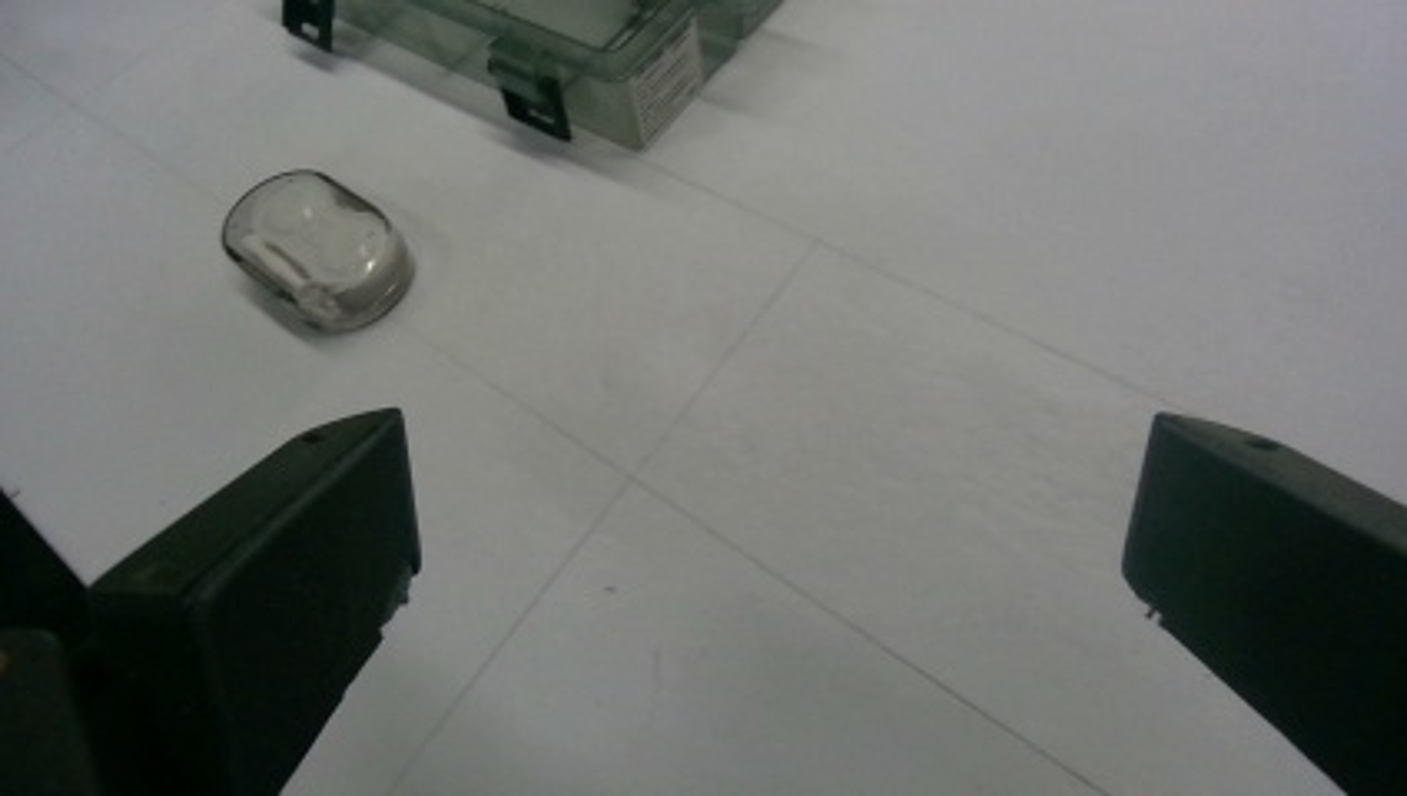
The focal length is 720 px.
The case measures 4.0 cm across.
